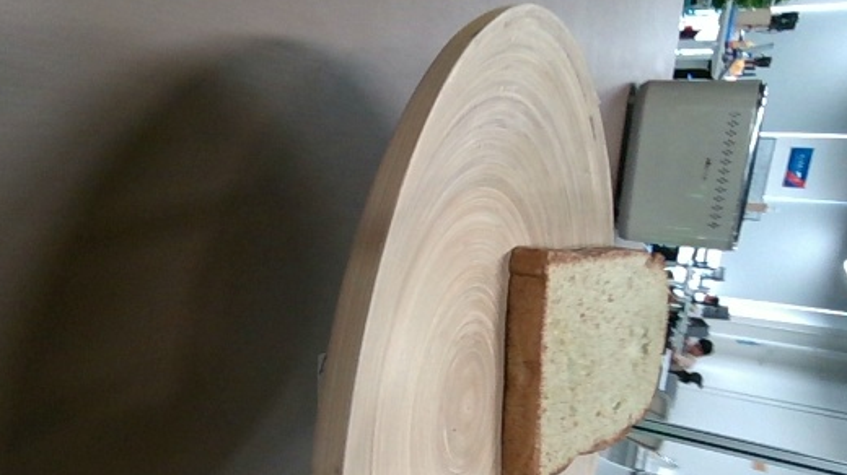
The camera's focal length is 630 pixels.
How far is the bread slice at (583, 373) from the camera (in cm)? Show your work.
Physical size ~ 10.3 cm
Opposite edges: (580, 452), (589, 247)
Apparent size = sqrt((589 - 580)**2 + (452 - 247)**2) = 205 px
Depth = focal length * physical size / apparent size = 630 * 10.3 / 205 = 31.7 cm
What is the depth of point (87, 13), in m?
0.150
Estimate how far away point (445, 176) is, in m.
0.203
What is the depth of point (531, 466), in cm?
29.3
